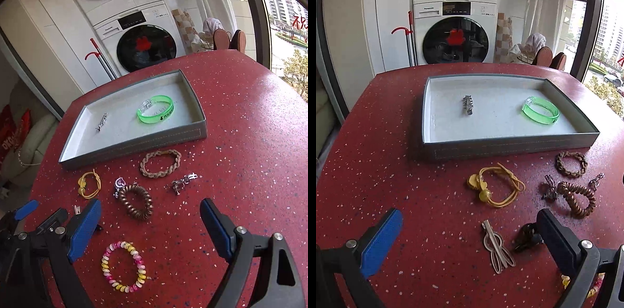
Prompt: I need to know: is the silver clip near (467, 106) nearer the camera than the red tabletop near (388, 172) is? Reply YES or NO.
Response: NO

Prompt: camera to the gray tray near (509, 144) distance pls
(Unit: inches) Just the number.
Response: 7.8

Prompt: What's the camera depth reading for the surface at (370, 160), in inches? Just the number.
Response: 8.1

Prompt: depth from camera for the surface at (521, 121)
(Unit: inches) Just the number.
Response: 10.5

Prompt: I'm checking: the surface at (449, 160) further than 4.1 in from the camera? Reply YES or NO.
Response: YES

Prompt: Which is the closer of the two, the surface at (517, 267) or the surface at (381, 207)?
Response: surface at (517, 267)

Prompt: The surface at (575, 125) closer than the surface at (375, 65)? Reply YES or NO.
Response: YES

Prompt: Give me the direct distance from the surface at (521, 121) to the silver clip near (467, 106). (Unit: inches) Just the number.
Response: 3.8

